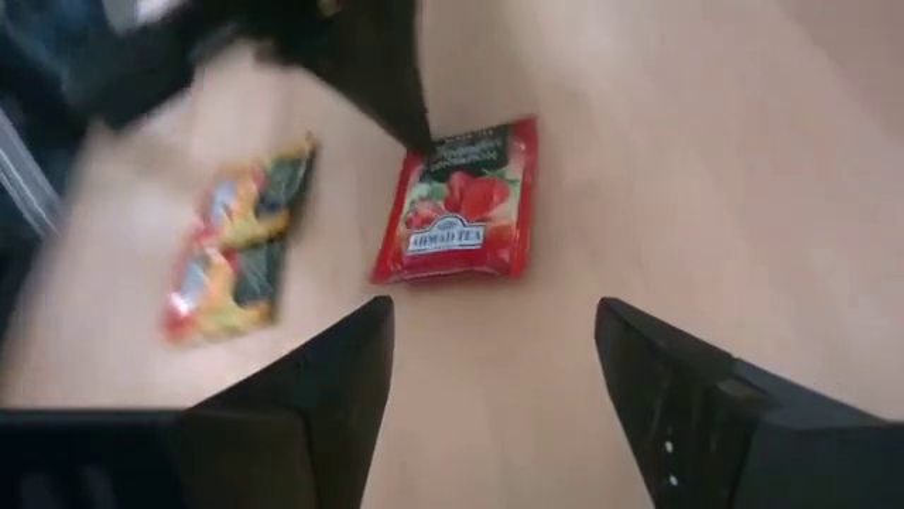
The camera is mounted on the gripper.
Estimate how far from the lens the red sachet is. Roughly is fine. 7 in
